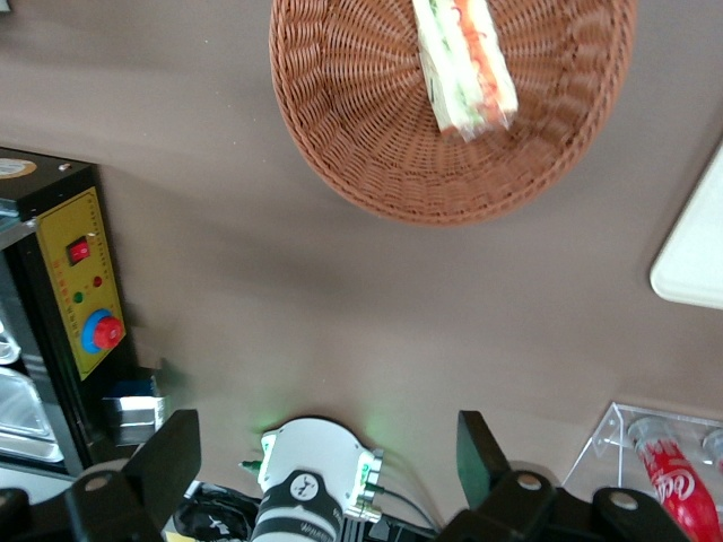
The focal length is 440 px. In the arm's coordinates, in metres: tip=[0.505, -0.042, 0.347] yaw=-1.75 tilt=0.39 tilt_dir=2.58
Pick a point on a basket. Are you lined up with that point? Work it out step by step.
Basket: pixel (350, 89)
Where the gripper would land: (399, 164)
Gap right in the image ≈ -0.049 m
Gap up in the image ≈ 0.073 m
Image right, in the arm's axes = (cos(yaw), sin(yaw)) = (cos(-1.75), sin(-1.75)) = (-0.178, -0.984)
Image up, in the arm's axes = (-sin(yaw), cos(yaw)) = (0.984, -0.178)
Move = gap right * image right + gap up * image up = -0.049 * (-0.178, -0.984) + 0.073 * (0.984, -0.178) = (0.081, 0.035) m
Goal = tip + move = (0.505, -0.042) + (0.081, 0.035) = (0.586, -0.007) m
Distance to move = sqrt(0.081^2 + 0.035^2) = 0.088 m
Lined up (within 0.02 m)? 0.088 >= 0.02, so no
